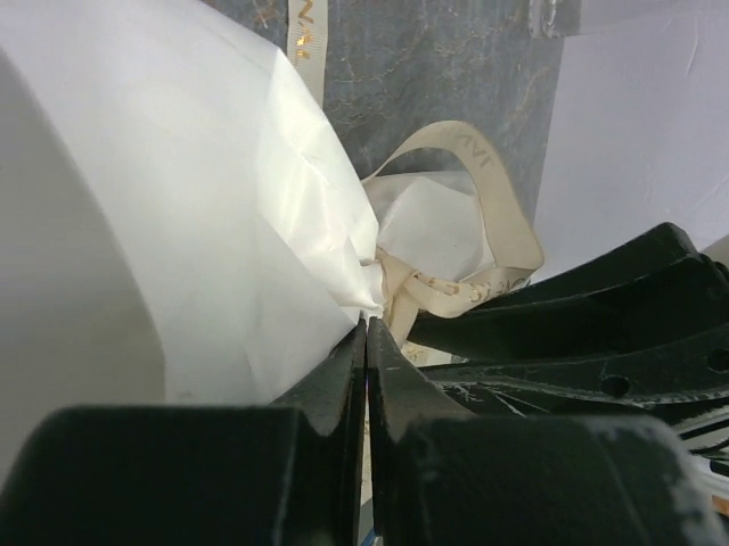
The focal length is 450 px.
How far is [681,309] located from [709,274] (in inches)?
0.64

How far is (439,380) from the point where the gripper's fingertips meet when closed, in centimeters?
4.4

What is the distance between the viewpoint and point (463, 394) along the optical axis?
17.7cm

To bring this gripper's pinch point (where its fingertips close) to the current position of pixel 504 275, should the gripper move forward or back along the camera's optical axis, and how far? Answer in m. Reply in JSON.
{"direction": "forward", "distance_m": 0.048}

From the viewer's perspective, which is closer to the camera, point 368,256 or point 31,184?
point 31,184

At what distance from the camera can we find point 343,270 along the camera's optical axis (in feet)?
0.479

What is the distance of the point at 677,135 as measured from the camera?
63.6cm

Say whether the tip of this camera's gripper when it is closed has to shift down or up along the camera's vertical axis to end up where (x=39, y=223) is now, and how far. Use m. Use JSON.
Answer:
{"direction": "up", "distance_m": 0.032}

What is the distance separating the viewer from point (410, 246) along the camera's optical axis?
8.11 inches

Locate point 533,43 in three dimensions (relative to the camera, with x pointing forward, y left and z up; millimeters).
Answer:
(496, -183, 260)

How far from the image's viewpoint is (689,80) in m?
0.611

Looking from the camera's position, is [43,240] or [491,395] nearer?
[43,240]

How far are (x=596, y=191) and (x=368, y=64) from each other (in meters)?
0.601

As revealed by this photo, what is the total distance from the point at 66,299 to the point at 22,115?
0.162 feet

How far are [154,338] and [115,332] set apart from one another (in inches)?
0.56

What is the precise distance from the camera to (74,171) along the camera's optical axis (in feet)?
0.396

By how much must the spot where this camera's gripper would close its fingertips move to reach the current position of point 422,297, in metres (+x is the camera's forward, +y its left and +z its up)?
(0.031, -0.022, 0.010)

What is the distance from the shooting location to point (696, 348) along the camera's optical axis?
0.147 metres

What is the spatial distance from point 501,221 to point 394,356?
0.461ft

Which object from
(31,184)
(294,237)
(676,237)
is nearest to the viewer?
(31,184)

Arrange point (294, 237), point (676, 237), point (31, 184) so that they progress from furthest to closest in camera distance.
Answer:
point (676, 237)
point (294, 237)
point (31, 184)

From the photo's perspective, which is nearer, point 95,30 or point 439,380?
point 95,30

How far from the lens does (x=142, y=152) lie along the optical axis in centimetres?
13.3

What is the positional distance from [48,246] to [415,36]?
0.230 metres

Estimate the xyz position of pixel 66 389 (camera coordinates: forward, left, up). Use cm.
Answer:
(12.8, 8.8, -3.3)

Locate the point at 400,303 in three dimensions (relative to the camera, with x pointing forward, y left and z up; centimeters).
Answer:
(18.4, -1.2, -1.2)

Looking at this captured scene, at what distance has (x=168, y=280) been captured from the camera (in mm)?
149
